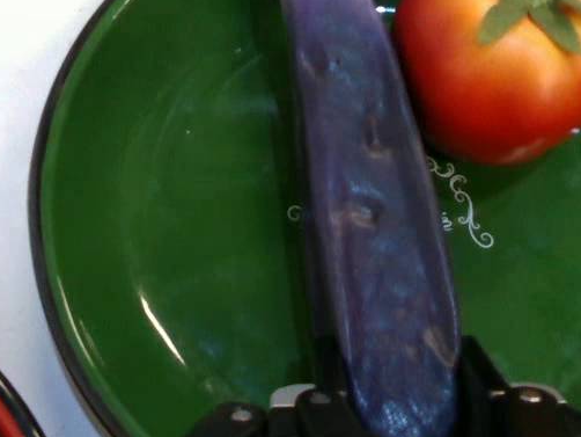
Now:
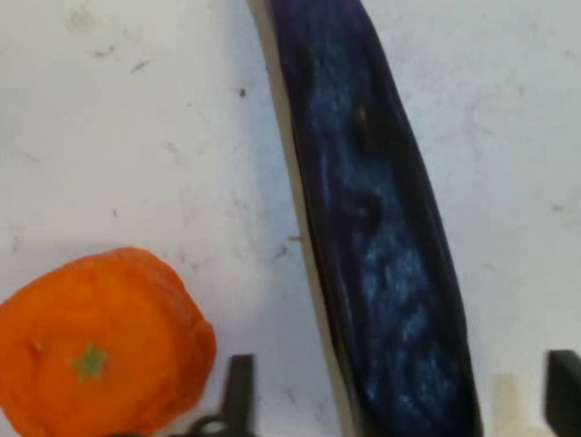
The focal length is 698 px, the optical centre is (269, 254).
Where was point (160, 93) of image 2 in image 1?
out of view
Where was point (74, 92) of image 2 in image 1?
out of view
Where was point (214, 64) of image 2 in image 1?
out of view
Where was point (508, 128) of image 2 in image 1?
out of view
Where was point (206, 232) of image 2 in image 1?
out of view
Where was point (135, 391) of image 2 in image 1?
out of view
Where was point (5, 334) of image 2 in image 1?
out of view
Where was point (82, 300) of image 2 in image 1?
out of view
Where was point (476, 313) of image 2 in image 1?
out of view
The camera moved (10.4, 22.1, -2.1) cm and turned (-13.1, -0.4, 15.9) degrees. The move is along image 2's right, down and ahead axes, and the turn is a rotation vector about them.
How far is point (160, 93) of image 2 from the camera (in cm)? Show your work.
Same point in image 1: out of view, so can't triangulate
Depth by eye ≈ 24.3 cm
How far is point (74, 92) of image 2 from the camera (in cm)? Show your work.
Same point in image 1: out of view, so can't triangulate
Depth by eye ≈ 24.4 cm
